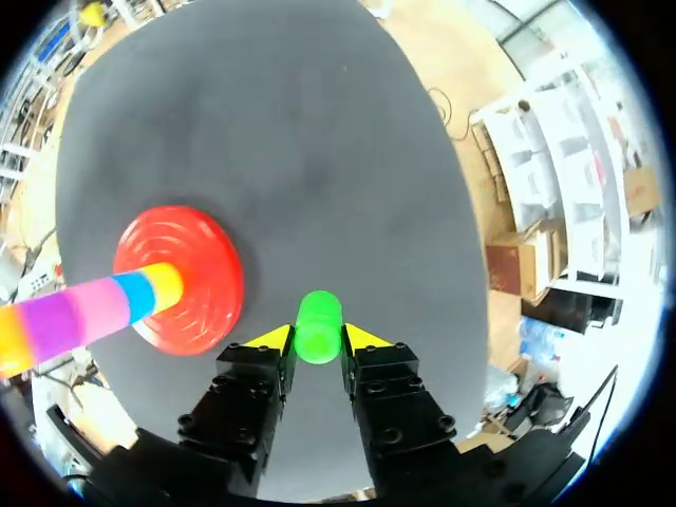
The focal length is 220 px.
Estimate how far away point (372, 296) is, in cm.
25.2
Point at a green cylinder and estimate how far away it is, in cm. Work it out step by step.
Location: (320, 311)
Edges: (295, 326), (341, 328)
Size in the image = sqrt((341 - 295)^2 + (328 - 326)^2) = 46 px
Physical size ≈ 2.3 cm
Distance from the camera = focal length * physical size / size in the image = 220 * 2.3 / 46 = 11.0 cm
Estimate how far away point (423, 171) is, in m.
0.252
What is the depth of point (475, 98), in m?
1.086
